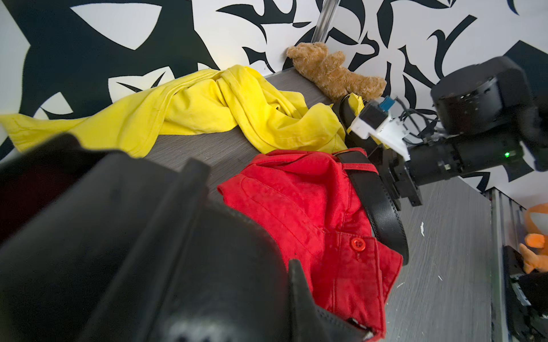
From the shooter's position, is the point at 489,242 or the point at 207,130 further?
the point at 489,242

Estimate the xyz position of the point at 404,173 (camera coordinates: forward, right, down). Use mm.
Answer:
(260, 170, 12)

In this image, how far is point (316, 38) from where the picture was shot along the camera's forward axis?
2.351ft

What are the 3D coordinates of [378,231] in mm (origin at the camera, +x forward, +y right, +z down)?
(220, 114, 73)

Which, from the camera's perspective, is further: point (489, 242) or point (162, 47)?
point (489, 242)

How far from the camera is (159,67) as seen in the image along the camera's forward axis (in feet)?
1.248

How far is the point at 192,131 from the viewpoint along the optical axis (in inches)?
14.94

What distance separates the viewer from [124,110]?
1.093 ft

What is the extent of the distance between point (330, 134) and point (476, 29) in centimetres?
47.3

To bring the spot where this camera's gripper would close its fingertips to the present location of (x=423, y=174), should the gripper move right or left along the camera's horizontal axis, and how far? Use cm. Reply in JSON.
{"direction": "right", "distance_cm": 20.2}

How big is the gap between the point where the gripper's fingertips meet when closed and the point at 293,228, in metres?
0.118

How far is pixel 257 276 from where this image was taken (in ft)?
0.200

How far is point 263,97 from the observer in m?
0.417

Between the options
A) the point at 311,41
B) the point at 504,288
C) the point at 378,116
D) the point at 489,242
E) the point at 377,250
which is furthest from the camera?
the point at 311,41

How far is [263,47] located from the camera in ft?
1.825

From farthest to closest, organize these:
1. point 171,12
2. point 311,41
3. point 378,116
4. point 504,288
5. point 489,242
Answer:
point 311,41 → point 489,242 → point 504,288 → point 171,12 → point 378,116

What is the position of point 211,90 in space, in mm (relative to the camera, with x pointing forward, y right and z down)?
(389, -137, -142)

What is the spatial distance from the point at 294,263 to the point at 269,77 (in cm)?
62.2

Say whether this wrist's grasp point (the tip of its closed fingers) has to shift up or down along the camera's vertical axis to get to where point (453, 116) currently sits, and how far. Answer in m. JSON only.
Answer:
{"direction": "up", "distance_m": 0.103}

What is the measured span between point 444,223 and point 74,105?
77.8 cm

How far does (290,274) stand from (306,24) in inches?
29.40

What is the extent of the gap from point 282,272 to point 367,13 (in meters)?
0.772

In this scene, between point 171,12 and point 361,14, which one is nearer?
point 171,12

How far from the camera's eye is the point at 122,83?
34.9 centimetres

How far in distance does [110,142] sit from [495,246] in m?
0.832

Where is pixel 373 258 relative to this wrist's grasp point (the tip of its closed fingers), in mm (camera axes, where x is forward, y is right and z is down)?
(100, 96, 40)

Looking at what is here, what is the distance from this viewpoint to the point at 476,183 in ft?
2.021
